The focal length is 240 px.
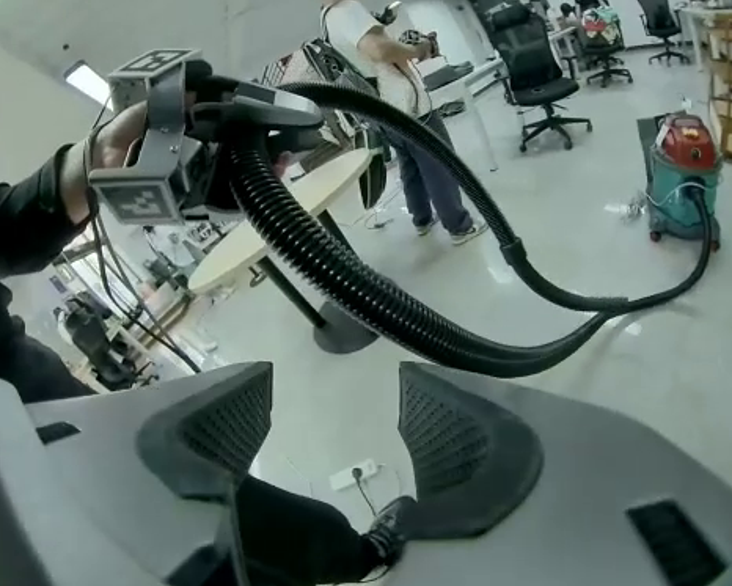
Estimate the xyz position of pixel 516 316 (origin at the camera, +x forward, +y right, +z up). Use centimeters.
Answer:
(92.6, 61.3, -11.2)

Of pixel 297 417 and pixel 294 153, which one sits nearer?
pixel 294 153

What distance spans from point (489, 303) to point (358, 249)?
1.188m

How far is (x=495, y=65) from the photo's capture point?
1.334m

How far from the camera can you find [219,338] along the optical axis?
83.69 inches

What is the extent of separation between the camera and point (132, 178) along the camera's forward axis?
0.101 metres

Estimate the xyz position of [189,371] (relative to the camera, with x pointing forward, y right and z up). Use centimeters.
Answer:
(195.1, -167.5, -83.9)

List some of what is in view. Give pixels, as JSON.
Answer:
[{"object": "shoe", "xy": [391, 528]}, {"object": "hose", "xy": [371, 296]}, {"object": "vacuum cleaner", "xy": [682, 172]}]

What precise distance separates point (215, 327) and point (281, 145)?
2.709 metres

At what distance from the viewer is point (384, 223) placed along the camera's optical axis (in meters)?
2.033

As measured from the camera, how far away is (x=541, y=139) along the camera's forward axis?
5.404 feet

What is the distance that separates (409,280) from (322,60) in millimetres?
1259

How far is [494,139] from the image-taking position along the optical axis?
2094 millimetres

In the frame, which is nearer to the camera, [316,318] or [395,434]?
[395,434]

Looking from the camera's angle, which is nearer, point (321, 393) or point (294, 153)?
point (294, 153)

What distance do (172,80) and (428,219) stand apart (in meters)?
1.625

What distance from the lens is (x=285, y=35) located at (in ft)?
7.915

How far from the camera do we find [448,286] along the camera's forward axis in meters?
1.224
